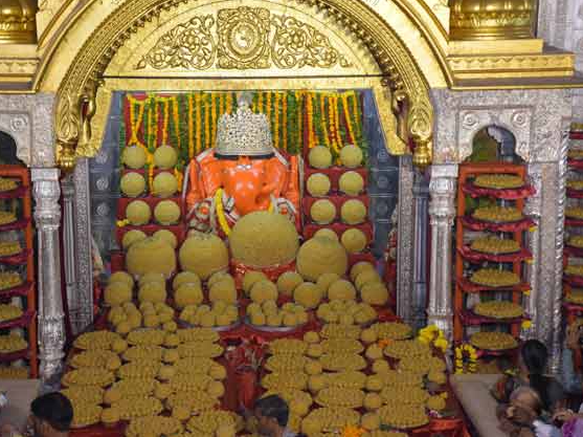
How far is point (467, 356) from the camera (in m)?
7.840
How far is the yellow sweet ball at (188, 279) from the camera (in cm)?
871.1
